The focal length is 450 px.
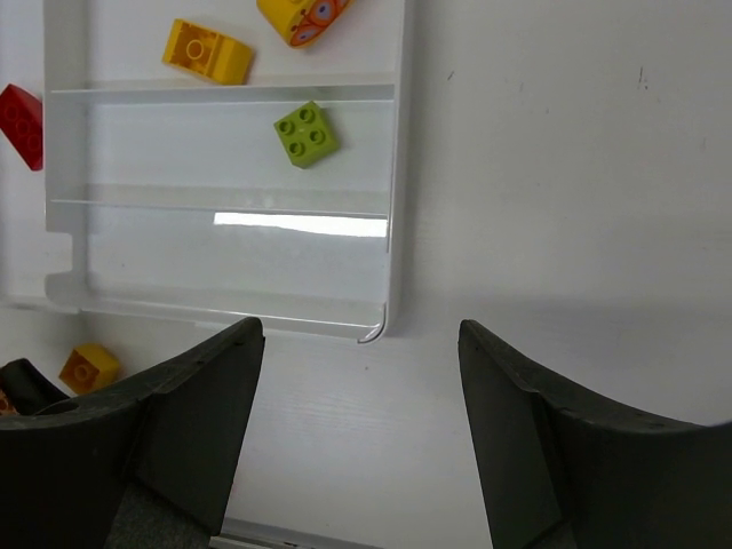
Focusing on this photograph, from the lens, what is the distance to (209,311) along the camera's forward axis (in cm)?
34.7

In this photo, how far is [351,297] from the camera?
1.050 ft

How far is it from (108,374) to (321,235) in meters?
0.213

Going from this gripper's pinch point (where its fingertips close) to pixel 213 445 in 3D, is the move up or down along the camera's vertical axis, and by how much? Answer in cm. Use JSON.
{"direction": "down", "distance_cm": 2.2}

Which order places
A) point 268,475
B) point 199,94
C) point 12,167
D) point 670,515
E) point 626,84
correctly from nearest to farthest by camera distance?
point 670,515, point 626,84, point 199,94, point 268,475, point 12,167

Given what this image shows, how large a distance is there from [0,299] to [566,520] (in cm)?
48.8

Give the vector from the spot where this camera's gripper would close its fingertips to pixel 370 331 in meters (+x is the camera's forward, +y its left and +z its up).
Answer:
(0.166, -0.001, -0.023)

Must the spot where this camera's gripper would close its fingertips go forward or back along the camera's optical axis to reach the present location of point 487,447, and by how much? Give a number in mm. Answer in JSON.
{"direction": "back", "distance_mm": 40}

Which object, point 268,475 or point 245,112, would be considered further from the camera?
point 268,475

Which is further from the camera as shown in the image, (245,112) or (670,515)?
(245,112)

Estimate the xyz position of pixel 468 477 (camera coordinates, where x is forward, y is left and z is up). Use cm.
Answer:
(31.5, -6.5, -14.6)

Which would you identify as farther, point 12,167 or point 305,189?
point 12,167

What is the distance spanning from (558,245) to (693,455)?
265 millimetres

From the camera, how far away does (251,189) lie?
0.331m

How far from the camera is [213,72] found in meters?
0.310

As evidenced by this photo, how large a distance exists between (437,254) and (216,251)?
0.167m

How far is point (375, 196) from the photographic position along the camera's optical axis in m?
0.311

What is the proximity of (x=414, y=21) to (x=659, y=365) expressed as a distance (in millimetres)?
276

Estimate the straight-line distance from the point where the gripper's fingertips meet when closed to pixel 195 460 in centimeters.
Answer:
6.7

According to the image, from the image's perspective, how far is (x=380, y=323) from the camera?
12.45 inches

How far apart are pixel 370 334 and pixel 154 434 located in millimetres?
217

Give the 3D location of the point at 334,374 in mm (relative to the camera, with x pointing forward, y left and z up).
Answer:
(331, 31, -76)

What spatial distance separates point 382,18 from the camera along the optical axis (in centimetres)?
30.1

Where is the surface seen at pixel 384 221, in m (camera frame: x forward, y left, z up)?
(0.311, -0.006, 0.034)

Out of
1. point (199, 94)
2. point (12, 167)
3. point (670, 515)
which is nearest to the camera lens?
point (670, 515)

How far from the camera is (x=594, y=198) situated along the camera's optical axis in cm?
28.4

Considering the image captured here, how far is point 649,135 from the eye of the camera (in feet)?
0.899
